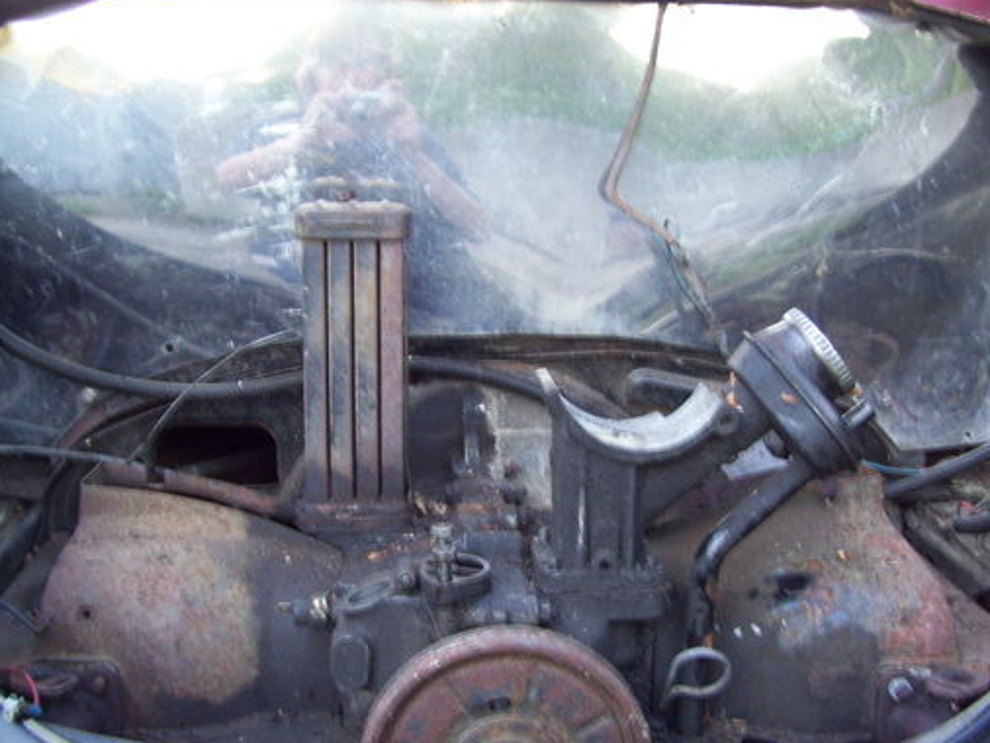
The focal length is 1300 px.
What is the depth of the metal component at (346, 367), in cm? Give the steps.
Edge pixels: (352, 201), (352, 531)
Actual size ≈ 24.3 cm
Size in pixels = 531 - 201 = 330 px
Depth = focal length · actual size / size in pixels = 1300 · 24.3 / 330 = 95.7 cm
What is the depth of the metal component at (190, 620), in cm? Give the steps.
Edge pixels: (44, 585), (332, 585)
Actual size ≈ 20.3 cm
Size in pixels = 332 - 44 = 288 px
Depth = focal length · actual size / size in pixels = 1300 · 20.3 / 288 = 91.6 cm
